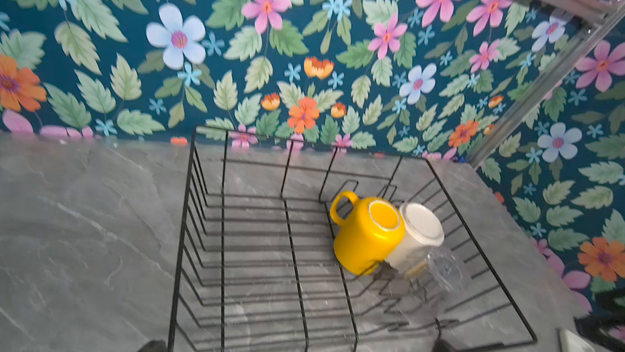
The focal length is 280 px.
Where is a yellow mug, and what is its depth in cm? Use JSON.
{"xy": [372, 228], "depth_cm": 39.1}
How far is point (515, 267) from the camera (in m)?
0.620
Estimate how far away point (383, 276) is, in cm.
49.3
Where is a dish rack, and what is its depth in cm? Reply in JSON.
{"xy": [275, 316], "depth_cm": 40.0}
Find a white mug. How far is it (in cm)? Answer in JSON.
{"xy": [425, 235], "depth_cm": 43.4}
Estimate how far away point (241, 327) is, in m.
0.379
